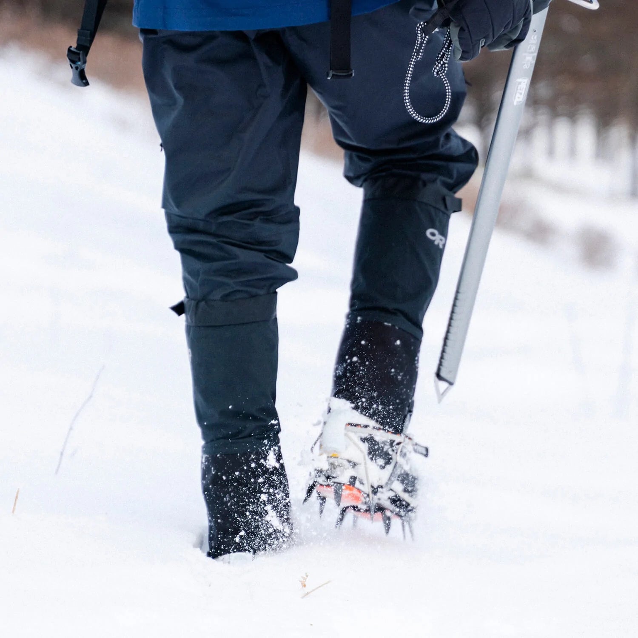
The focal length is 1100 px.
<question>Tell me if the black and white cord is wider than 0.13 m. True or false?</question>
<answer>false</answer>
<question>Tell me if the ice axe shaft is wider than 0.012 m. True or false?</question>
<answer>true</answer>
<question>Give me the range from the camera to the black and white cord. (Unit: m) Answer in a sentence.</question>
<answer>I'd say 1.51 m.</answer>
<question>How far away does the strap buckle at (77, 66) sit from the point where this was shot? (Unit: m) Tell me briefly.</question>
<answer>Around 1.55 m.</answer>
